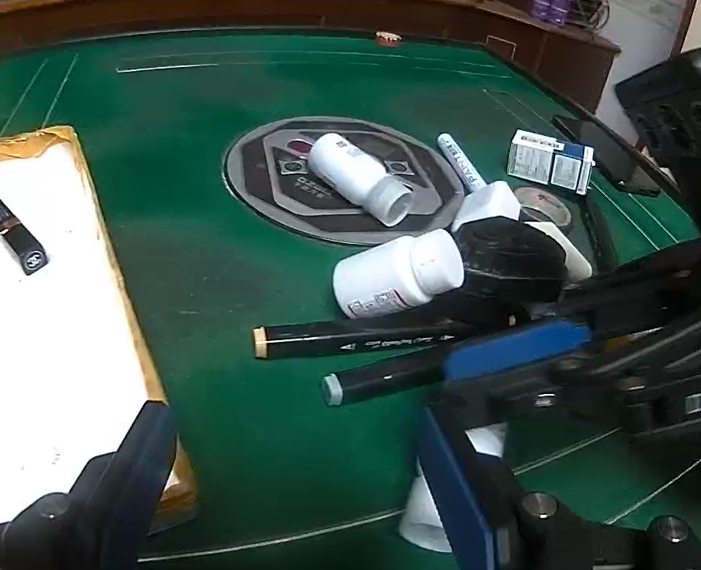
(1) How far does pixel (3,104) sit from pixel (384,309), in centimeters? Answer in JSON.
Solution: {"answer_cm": 45.9}
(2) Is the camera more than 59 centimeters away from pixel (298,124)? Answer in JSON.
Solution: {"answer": false}
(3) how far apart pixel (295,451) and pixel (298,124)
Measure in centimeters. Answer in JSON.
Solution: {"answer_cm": 31.1}
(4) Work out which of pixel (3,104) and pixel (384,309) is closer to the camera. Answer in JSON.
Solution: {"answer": "pixel (384,309)"}
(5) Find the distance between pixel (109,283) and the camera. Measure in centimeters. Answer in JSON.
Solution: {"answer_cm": 24.3}
